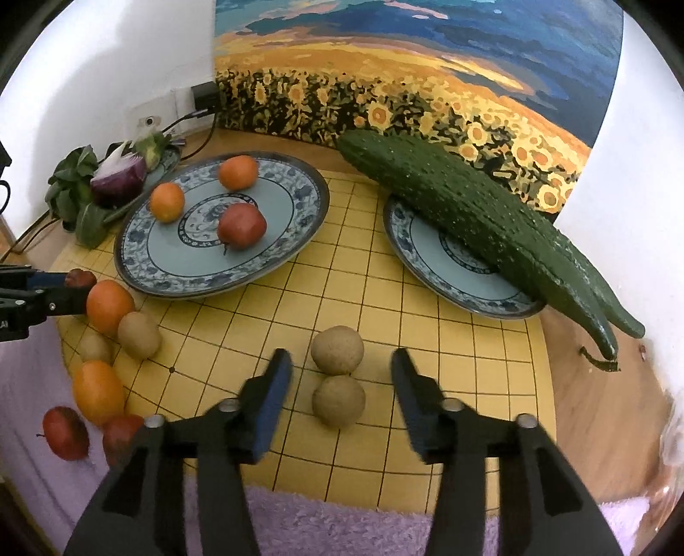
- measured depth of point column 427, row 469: 10 cm
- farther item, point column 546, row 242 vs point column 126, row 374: point column 546, row 242
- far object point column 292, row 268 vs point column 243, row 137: point column 243, row 137
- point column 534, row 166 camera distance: 19 cm
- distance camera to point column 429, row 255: 18 cm
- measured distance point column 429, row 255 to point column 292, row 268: 9 cm
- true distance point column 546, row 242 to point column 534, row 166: 12 cm
